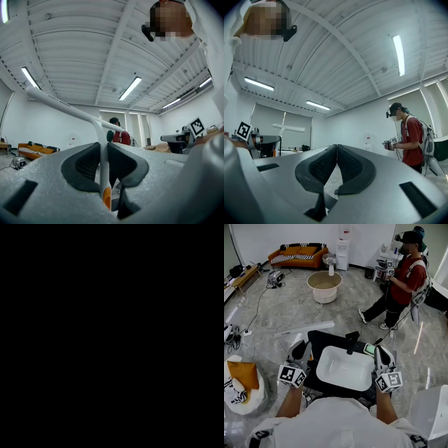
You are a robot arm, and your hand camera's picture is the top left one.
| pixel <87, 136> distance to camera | 2.60 m. |
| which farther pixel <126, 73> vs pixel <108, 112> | Pixel <108, 112>. |
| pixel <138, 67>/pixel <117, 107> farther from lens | Pixel <117, 107>. |
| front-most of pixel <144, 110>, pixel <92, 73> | Pixel <92, 73>. |
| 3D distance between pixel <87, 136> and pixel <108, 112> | 1.61 m. |
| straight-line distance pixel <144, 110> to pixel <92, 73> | 3.79 m. |
